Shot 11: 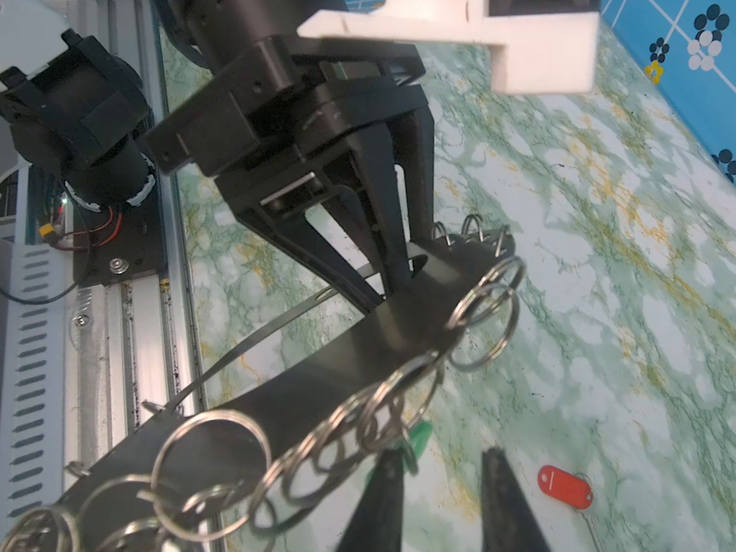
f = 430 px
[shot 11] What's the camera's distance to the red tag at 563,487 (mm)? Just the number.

366

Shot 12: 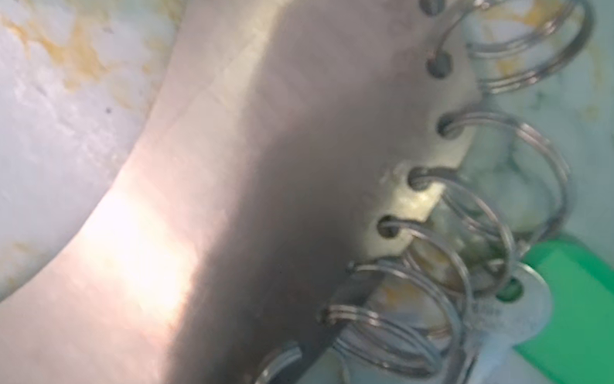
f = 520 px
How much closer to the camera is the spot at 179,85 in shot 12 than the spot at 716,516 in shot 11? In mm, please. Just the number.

272

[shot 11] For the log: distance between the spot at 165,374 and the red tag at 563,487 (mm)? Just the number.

352

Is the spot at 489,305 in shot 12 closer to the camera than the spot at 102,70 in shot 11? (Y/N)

Y

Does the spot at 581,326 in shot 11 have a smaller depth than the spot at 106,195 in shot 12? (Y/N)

N

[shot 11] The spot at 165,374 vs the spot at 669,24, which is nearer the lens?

spot at 165,374

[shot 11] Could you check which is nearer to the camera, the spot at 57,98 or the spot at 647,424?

spot at 57,98

